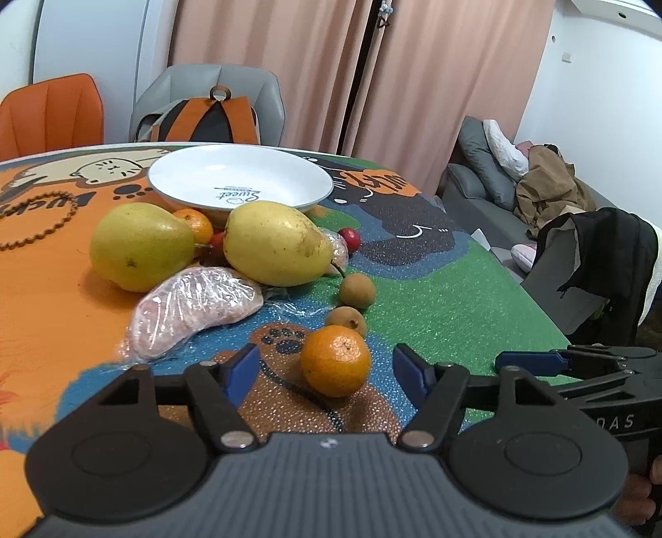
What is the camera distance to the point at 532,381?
7.7cm

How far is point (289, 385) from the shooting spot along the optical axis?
0.17 m

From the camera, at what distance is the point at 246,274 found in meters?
0.21

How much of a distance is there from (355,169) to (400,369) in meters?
0.48

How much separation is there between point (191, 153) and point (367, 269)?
265 millimetres

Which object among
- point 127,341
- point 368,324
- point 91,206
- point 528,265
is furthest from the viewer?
point 528,265

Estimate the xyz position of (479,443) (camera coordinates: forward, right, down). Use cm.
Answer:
(5.4, 3.3, 3.6)

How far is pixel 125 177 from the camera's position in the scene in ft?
1.11

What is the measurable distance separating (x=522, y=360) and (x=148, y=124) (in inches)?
37.30

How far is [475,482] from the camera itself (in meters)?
0.04

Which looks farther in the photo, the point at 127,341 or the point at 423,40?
the point at 423,40

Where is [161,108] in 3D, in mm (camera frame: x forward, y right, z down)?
(703, -482, -485)

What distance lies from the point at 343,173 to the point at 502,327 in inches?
14.40

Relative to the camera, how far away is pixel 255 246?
0.20 m

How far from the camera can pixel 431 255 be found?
0.34 meters

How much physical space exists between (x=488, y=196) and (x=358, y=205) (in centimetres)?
185.9

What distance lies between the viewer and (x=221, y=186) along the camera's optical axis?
346 millimetres

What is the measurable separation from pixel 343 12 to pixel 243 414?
1758mm

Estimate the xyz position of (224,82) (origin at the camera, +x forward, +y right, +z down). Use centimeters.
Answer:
(78.3, -32.1, -60.1)

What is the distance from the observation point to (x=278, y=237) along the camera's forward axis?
198 mm

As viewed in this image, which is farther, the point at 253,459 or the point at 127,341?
the point at 127,341

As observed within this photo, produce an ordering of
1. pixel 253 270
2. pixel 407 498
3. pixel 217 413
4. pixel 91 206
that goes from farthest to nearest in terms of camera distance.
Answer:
pixel 91 206 > pixel 253 270 > pixel 217 413 > pixel 407 498

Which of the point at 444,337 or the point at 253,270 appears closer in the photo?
the point at 253,270
